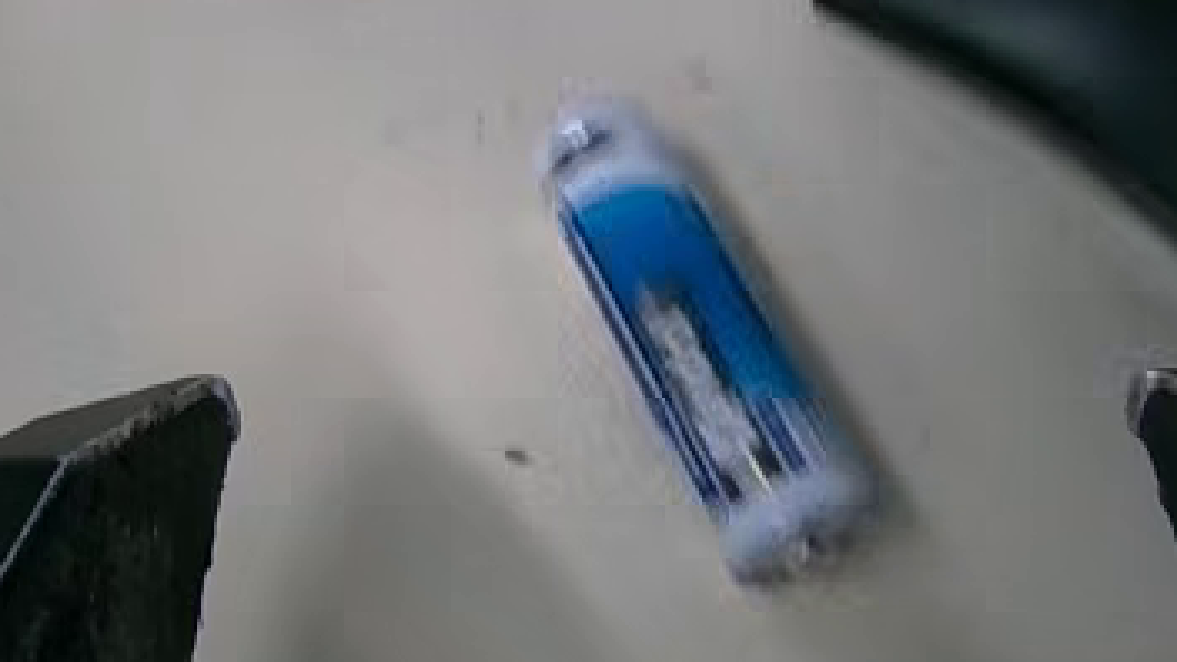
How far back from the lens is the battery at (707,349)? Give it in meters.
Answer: 0.122 m.
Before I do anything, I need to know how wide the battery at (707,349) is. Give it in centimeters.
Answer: 1.5 cm.
